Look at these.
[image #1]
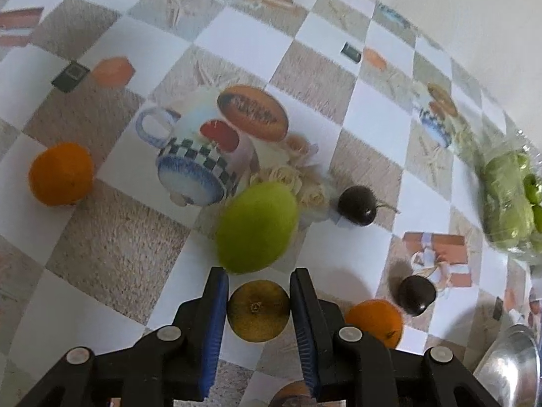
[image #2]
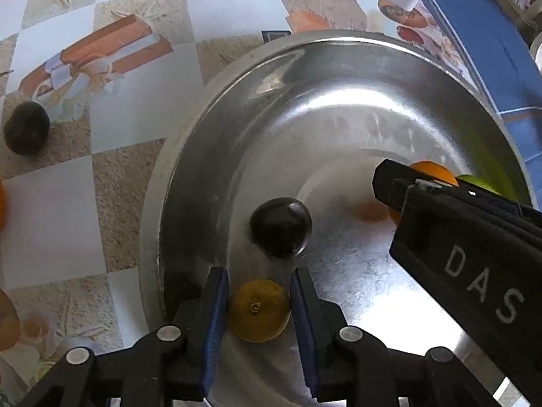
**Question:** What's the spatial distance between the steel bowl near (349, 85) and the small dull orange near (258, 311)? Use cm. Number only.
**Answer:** 13.0

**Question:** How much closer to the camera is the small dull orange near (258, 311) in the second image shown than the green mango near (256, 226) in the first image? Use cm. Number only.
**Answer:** 3.5

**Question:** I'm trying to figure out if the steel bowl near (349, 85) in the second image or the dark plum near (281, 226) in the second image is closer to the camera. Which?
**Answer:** dark plum

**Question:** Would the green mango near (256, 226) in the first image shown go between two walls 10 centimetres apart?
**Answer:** yes

